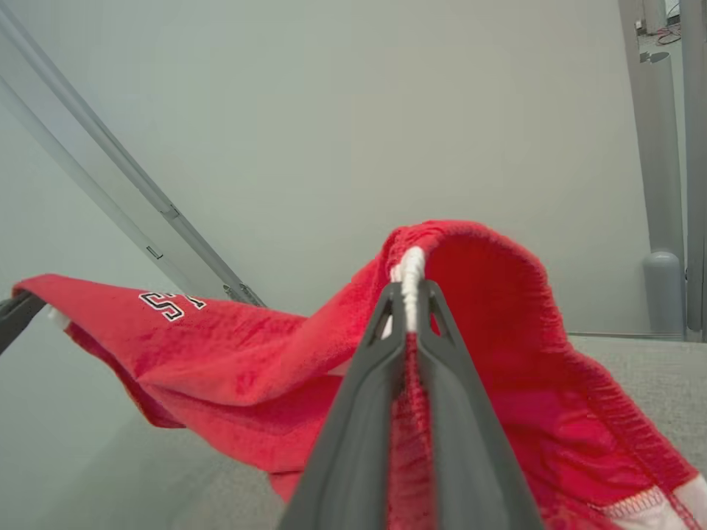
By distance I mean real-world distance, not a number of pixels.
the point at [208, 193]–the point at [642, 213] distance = 0.724 metres.
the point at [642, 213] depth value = 0.370 metres.
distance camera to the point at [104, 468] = 0.433 metres.
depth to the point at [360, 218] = 0.597 metres.
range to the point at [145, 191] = 0.869 metres.
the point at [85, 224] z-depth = 0.817 metres.
